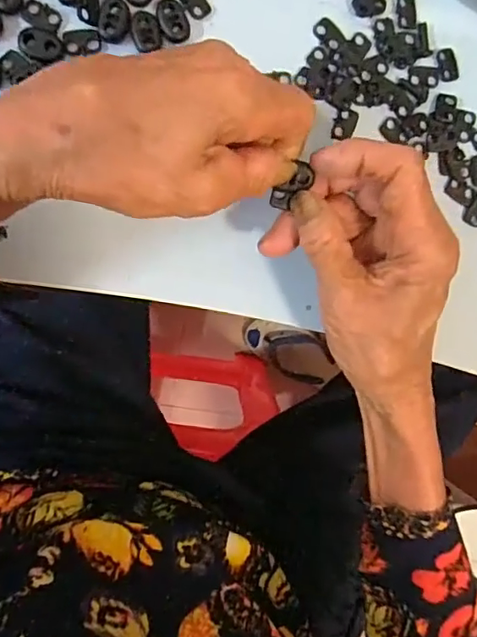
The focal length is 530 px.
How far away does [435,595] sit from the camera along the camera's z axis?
0.936ft

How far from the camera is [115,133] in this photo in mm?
180

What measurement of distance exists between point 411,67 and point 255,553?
0.329 meters

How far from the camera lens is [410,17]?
297mm

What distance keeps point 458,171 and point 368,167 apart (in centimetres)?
10.1

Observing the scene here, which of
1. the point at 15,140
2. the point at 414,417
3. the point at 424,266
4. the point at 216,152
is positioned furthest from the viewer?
the point at 414,417

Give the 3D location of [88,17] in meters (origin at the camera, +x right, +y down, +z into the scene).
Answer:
(-0.075, -0.152, 0.272)

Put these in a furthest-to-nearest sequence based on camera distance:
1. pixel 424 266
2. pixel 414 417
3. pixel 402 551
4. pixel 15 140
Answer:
pixel 402 551 > pixel 414 417 > pixel 424 266 > pixel 15 140

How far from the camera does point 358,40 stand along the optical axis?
0.963ft

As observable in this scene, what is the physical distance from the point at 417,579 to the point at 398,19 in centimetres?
31.5

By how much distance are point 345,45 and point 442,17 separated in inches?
2.34

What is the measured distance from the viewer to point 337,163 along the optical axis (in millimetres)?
236

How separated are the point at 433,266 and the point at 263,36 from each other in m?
0.159

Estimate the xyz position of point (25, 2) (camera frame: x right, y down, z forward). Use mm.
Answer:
(-105, -157, 267)

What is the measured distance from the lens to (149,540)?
320 mm

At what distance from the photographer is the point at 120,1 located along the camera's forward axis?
27.3cm

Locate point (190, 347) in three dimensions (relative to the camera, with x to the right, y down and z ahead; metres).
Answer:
(-0.086, 0.056, 0.988)

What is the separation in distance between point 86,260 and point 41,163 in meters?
0.114

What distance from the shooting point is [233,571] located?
1.158 ft

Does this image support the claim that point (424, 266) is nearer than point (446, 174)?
Yes

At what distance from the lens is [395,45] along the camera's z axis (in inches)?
11.66

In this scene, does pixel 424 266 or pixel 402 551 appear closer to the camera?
pixel 424 266
